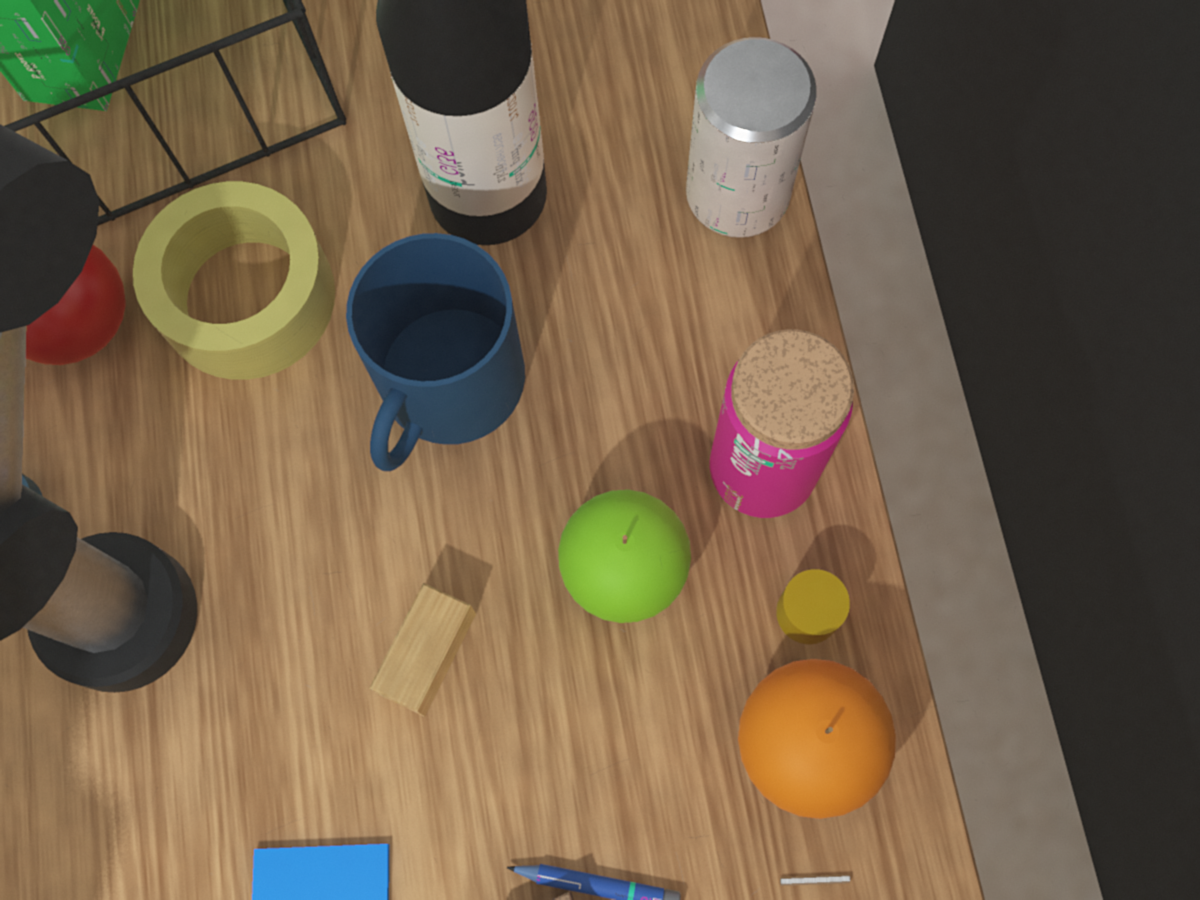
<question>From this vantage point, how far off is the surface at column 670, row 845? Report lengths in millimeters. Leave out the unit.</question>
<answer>711</answer>
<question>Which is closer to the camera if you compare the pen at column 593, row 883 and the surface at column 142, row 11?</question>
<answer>pen at column 593, row 883</answer>
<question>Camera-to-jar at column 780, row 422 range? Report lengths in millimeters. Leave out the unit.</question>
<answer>629</answer>
